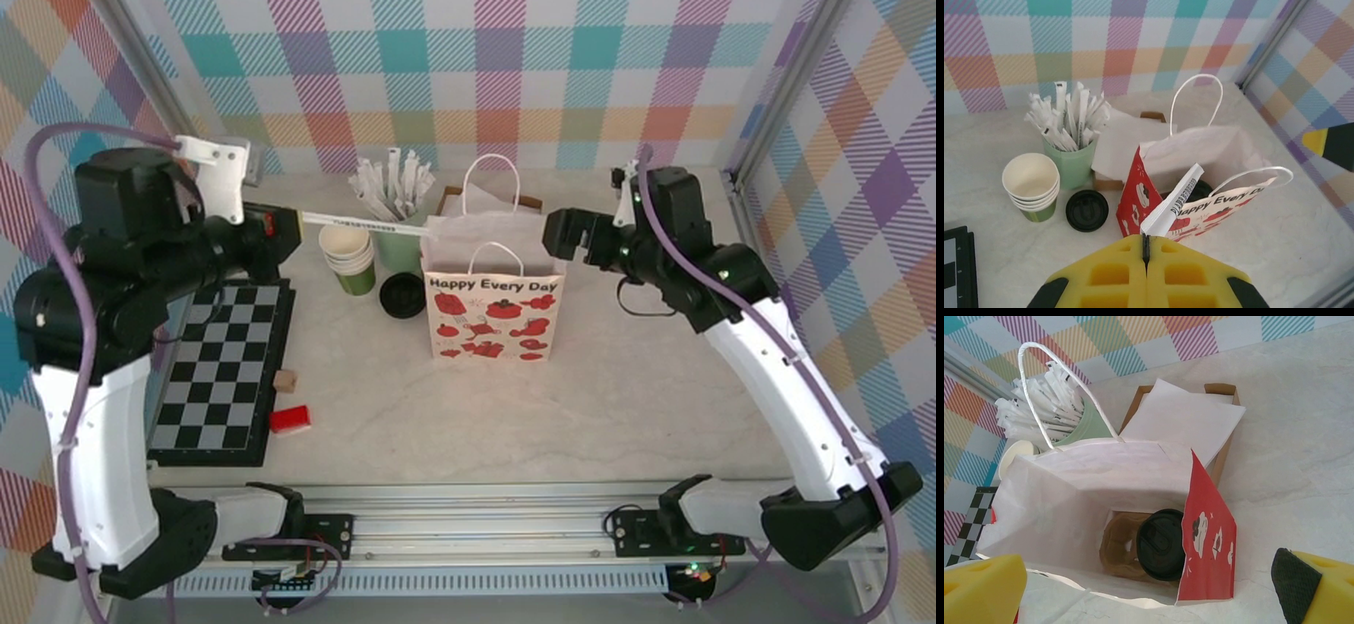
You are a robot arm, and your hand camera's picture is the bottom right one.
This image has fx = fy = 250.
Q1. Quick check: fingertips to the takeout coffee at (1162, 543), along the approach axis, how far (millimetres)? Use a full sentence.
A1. For the fingertips to be even with the takeout coffee at (1162, 543), the arm must advance 171mm.

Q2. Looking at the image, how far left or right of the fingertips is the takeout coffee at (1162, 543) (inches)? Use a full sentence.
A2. The left/right gap between the gripper fingers and the takeout coffee at (1162, 543) measures 0.7in right.

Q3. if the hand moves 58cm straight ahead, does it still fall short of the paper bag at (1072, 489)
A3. No

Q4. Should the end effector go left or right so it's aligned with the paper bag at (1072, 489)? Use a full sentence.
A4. To reach the paper bag at (1072, 489), the hand has to go left.

